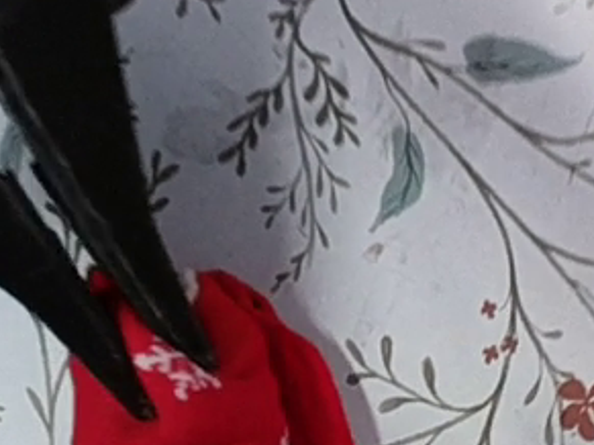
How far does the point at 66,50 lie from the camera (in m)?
0.098

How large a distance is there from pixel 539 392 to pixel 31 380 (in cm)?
12.5

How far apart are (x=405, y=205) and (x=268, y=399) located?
0.062 m

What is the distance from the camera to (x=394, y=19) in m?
0.179

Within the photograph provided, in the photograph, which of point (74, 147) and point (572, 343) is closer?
point (74, 147)

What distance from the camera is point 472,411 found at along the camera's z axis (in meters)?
0.154

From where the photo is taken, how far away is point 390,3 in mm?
180

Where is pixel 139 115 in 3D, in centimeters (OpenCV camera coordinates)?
(-4.2, -2.8, 18.0)

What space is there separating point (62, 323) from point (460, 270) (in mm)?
93

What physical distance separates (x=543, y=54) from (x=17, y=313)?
154 mm

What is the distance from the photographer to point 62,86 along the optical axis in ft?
0.324

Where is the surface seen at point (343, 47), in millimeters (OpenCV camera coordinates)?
(13, -45, 178)

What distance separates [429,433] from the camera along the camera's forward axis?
0.154 meters

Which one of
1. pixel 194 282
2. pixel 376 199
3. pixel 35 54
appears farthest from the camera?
pixel 376 199

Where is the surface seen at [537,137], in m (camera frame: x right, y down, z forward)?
(0.061, -0.021, 0.167)

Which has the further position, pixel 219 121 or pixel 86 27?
pixel 219 121

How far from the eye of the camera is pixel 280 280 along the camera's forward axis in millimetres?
165

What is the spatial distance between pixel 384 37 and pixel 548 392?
0.098 metres

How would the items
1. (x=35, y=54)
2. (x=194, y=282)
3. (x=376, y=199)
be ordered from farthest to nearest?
1. (x=376, y=199)
2. (x=194, y=282)
3. (x=35, y=54)

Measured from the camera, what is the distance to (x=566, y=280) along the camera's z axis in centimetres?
15.8

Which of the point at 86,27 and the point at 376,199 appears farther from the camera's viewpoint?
the point at 376,199

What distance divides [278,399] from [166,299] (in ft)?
0.105

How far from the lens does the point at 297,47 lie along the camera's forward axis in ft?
0.590
